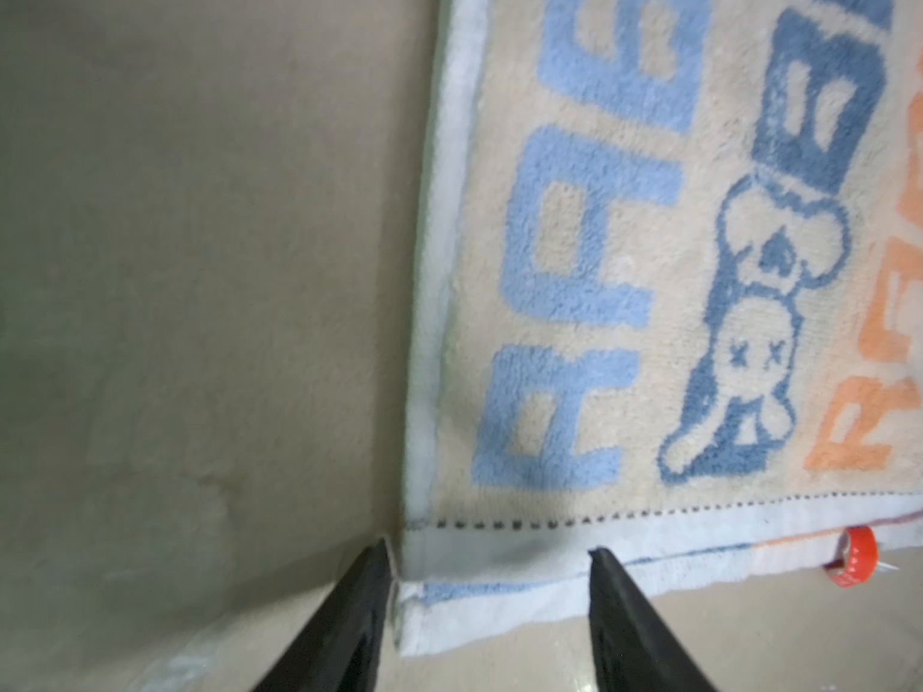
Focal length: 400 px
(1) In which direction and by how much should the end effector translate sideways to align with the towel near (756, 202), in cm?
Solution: Best guess: 7.3 cm right.
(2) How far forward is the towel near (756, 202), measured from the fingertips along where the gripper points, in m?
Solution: Around 0.050 m to go.
